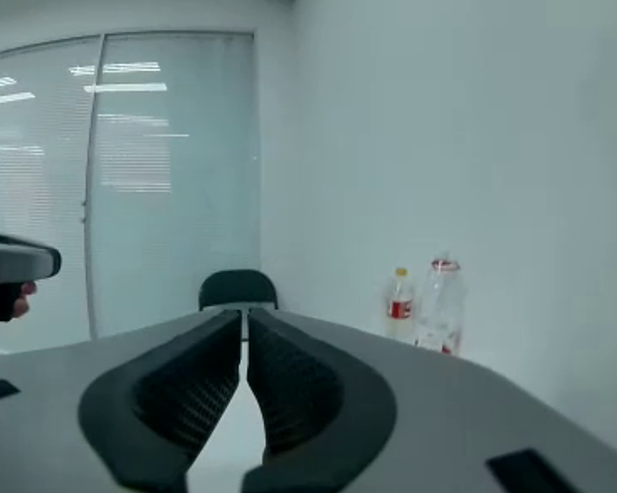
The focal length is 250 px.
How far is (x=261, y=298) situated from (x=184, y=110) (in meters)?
1.31

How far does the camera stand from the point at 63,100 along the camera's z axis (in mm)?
1026

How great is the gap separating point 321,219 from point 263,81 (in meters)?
1.04

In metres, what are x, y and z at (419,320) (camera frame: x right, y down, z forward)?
(0.298, 0.203, 0.699)

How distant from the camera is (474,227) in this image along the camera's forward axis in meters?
0.53

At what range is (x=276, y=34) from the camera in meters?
1.44

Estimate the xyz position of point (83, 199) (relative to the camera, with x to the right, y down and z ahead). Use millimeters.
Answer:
(-1420, -234, 1206)

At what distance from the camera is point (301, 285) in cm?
162.6

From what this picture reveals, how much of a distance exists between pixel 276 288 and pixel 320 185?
74.0 cm

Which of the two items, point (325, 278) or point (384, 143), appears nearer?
point (384, 143)

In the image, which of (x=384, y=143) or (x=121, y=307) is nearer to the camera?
(x=384, y=143)

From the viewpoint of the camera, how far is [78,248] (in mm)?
1239

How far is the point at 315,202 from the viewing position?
54.54 inches

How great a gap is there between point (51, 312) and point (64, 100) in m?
1.52

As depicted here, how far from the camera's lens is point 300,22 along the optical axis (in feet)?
4.37

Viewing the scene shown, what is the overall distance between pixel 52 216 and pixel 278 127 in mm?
1658

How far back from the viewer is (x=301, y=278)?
162.1cm

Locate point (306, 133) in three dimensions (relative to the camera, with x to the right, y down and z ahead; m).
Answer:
(0.008, -0.665, 1.430)

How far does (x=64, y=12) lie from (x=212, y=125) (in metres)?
1.65

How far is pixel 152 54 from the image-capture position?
3.911ft
